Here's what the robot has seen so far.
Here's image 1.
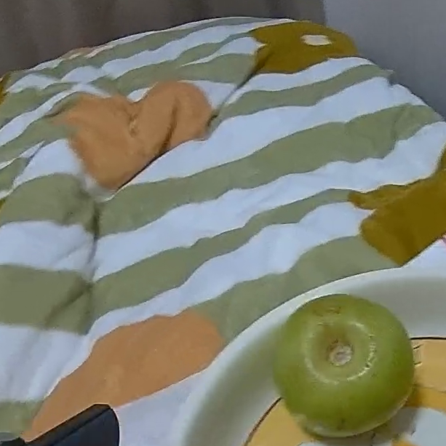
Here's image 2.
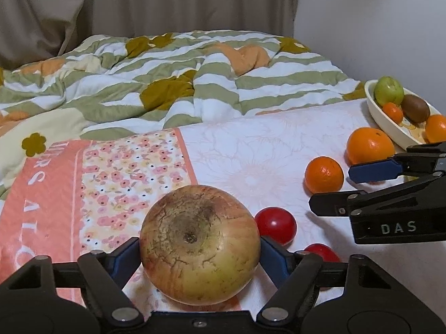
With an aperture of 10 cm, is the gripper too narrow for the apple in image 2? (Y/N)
N
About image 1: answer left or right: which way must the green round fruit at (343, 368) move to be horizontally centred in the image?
left
